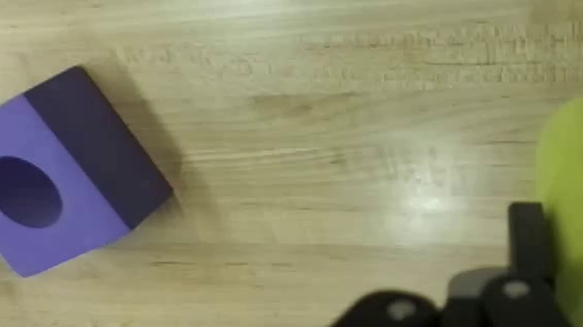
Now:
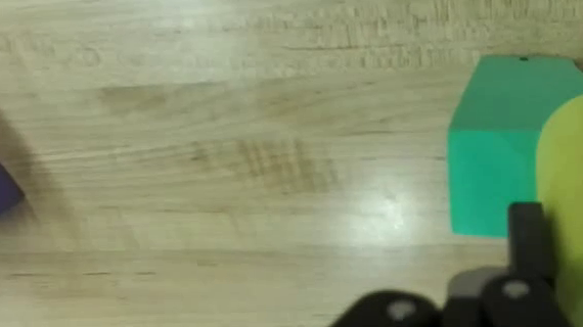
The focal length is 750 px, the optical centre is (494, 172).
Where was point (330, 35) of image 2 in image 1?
[470, 52]
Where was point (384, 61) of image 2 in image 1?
[519, 77]
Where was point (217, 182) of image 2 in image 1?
[353, 184]
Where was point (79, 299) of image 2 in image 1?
[216, 286]
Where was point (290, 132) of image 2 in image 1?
[426, 140]
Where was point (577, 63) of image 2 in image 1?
out of view
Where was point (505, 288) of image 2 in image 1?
on the gripper
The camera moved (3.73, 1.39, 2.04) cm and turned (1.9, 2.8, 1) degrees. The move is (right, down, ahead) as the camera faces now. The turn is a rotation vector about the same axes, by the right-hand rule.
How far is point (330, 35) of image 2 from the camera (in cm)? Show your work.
Same point in image 1: (470, 52)
Lens distortion: small
With the camera's turn undone = (470, 52) rotated by (-1.9, -2.8, -1) degrees = (432, 78)
Disparity in x = 432 − 330 = 102 px
Pixels from centre = 432 − 494 = -62 px
Depth = (focal length × move right − pixels from centre × move ahead) / disparity = (750 × 3.73 − (-62) × 2.04) / 102 = (2797.5 − (-126.48)) / 102 = 2923.98 / 102 = 28.7 cm
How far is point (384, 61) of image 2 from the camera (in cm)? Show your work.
Same point in image 1: (519, 77)
Lens distortion: small
With the camera's turn undone = (519, 77) rotated by (-1.9, -2.8, -1) degrees = (481, 102)
Disparity in x = 481 − 384 = 97 px
Pixels from centre = 481 − 494 = -13 px
Depth = (focal length × move right − pixels from centre × move ahead) / disparity = (750 × 3.73 − (-13) × 2.04) / 97 = (2797.5 − (-26.52)) / 97 = 2824.02 / 97 = 29.1 cm
